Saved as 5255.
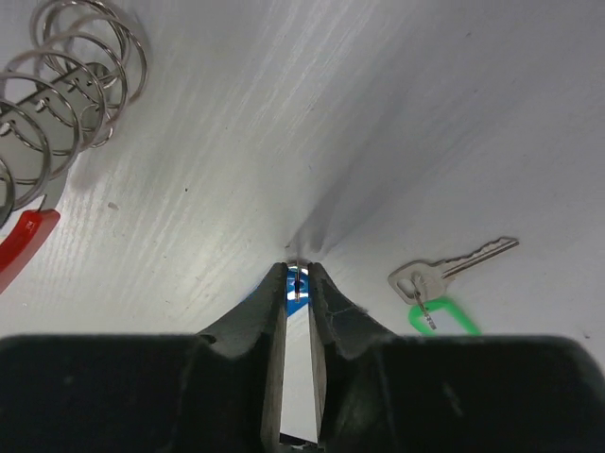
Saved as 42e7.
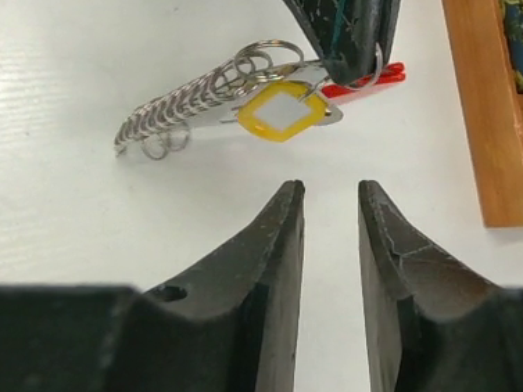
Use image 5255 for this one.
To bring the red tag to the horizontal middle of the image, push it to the right.
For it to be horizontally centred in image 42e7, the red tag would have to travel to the left.
